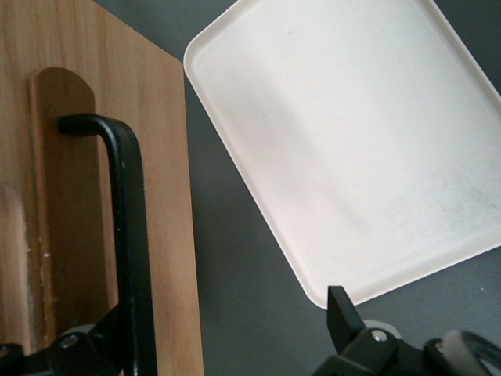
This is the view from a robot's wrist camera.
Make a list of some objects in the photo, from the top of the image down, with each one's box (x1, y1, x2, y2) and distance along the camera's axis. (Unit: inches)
1. white plastic tray: [184, 0, 501, 308], 13.3 in
2. wooden board: [0, 0, 203, 375], 7.0 in
3. wooden board: [29, 67, 108, 342], 5.1 in
4. wooden board: [0, 184, 31, 348], 4.5 in

